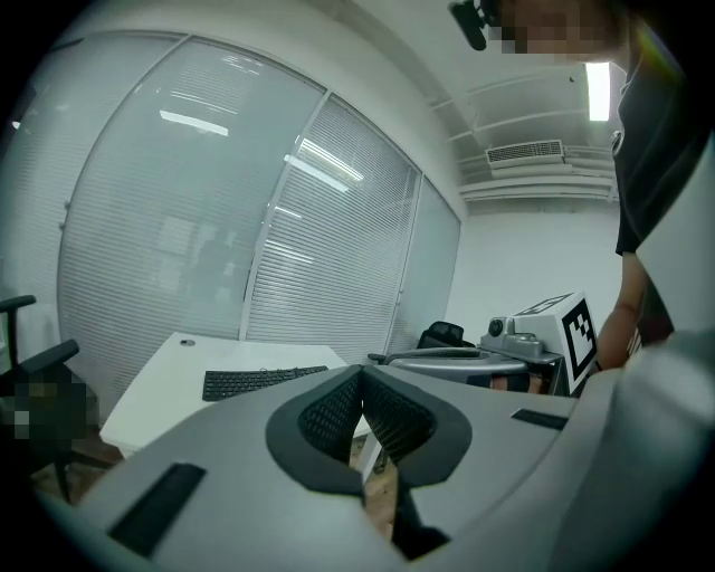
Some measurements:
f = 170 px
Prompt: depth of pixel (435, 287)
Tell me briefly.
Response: The range from the camera to pixel (435, 287) is 65.3 in.

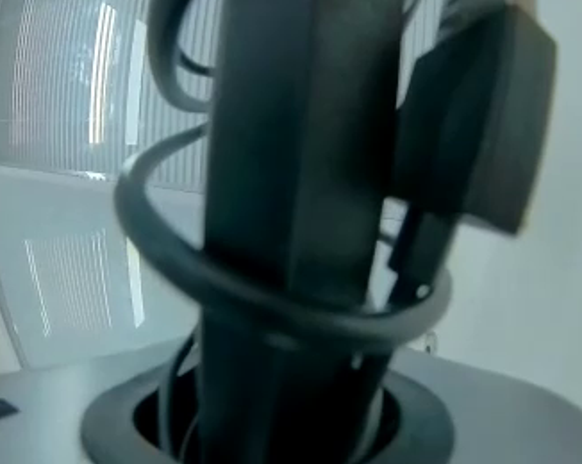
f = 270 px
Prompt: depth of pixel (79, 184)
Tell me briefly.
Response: The range from the camera to pixel (79, 184) is 23.5 in.

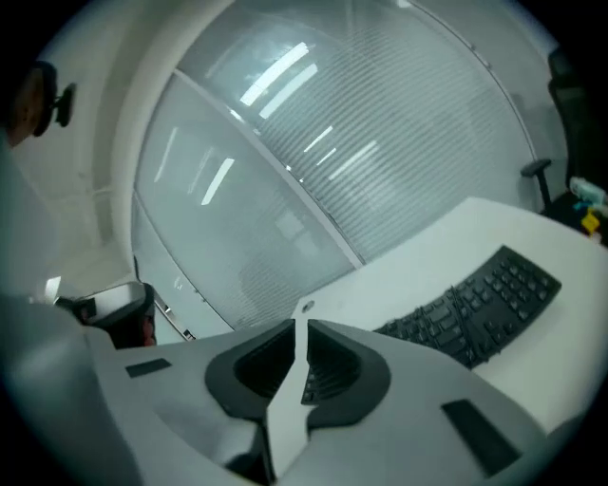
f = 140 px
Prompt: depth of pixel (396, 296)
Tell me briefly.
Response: The range from the camera to pixel (396, 296) is 11.1 in.

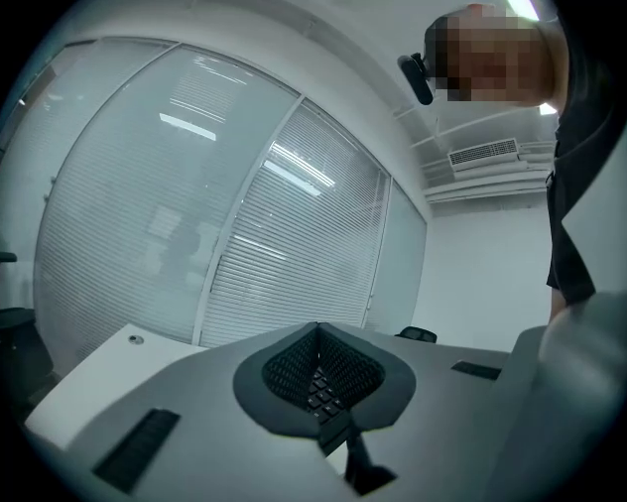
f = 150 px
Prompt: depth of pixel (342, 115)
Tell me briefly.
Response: The range from the camera to pixel (342, 115) is 36.1 in.

